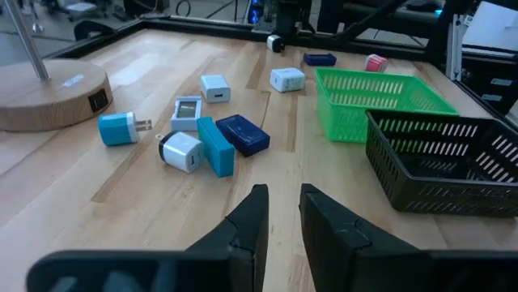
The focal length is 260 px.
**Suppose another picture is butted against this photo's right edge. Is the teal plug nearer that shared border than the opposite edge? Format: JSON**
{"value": "no"}

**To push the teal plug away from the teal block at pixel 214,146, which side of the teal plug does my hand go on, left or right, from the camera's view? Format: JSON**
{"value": "right"}

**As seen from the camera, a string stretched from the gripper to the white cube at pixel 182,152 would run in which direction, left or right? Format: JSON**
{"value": "left"}

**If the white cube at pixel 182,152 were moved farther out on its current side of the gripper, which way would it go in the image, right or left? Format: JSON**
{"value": "left"}

